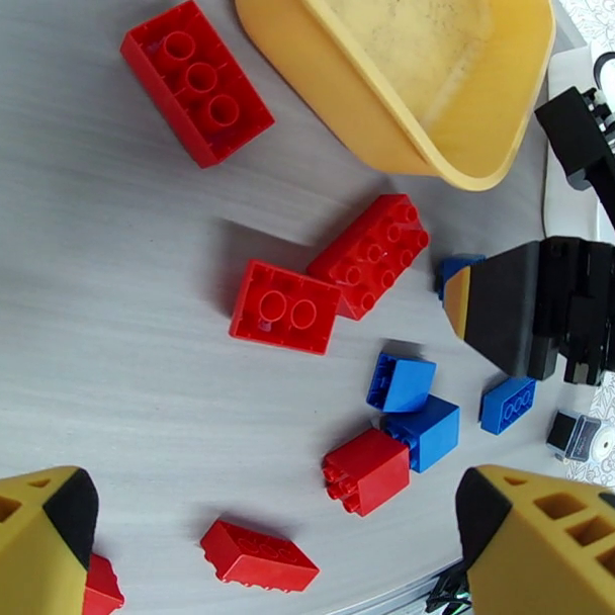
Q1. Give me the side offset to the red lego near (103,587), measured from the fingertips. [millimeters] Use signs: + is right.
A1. -77

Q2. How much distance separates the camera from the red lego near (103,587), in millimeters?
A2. 150

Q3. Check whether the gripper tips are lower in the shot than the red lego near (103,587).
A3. no

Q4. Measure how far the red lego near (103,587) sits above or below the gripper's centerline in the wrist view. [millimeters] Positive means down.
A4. +104

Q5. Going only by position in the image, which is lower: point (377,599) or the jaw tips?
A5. point (377,599)

